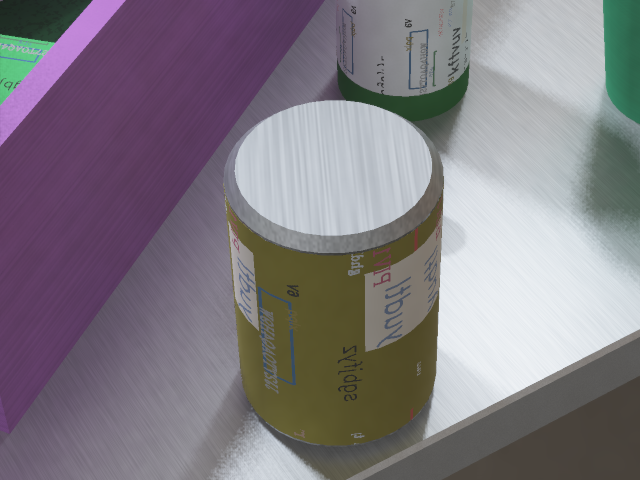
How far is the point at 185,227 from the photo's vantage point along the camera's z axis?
69.1 cm

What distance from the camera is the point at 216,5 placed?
680mm

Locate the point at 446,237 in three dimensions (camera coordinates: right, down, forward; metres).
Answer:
(0.052, -0.001, 0.683)

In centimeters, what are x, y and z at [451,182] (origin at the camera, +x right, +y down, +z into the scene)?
(5.6, -2.4, 70.6)

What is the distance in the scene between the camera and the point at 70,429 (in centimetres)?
61.8

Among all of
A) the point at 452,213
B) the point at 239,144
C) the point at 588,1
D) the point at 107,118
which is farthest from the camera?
the point at 588,1

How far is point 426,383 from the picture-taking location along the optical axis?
0.608 meters

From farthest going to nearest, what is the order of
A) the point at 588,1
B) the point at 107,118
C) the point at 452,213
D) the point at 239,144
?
the point at 588,1, the point at 452,213, the point at 107,118, the point at 239,144

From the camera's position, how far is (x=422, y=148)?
559mm

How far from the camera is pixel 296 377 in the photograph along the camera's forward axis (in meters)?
0.580

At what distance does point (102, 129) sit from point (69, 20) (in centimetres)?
12.1

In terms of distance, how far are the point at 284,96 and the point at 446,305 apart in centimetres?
14.4

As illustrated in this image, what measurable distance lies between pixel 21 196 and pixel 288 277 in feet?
0.331

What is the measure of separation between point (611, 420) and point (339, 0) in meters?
0.881

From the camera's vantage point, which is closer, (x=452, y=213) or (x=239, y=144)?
(x=239, y=144)

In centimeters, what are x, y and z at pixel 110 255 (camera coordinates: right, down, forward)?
(-8.3, 0.6, 65.4)

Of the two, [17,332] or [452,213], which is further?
[452,213]

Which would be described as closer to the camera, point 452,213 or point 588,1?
point 452,213

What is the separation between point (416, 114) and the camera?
2.397ft

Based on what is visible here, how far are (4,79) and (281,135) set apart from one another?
0.131 meters

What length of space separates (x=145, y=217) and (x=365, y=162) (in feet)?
0.487

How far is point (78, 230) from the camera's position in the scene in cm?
62.2

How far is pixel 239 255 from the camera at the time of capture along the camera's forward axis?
55.9cm
